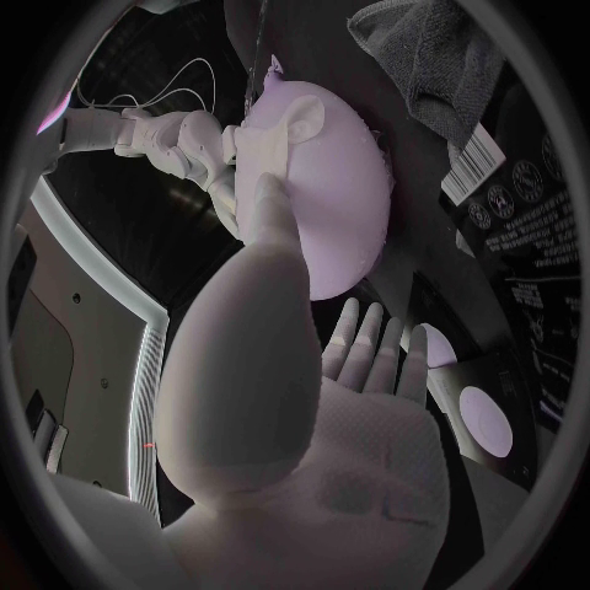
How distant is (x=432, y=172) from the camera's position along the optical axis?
3.57 inches

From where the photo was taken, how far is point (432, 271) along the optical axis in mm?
136

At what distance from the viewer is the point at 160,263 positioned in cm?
104.5

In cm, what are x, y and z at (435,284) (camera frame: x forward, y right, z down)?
(13.5, 14.0, -0.9)

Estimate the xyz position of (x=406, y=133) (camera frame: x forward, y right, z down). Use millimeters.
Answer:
(94, 89, -106)

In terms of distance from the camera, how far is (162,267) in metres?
1.08

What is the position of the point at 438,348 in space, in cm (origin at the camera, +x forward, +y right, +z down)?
(14.1, 15.4, 4.6)

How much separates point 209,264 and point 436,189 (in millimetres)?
1402

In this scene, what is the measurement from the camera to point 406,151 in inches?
4.13

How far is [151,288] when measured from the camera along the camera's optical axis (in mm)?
1160

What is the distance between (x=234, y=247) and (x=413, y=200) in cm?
117.0

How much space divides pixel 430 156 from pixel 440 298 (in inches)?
4.18

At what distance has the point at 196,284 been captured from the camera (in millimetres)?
1242

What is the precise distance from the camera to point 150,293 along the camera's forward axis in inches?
46.61

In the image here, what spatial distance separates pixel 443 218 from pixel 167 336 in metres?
1.80

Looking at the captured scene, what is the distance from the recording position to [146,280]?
1.09 m

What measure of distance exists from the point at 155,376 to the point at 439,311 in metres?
1.78
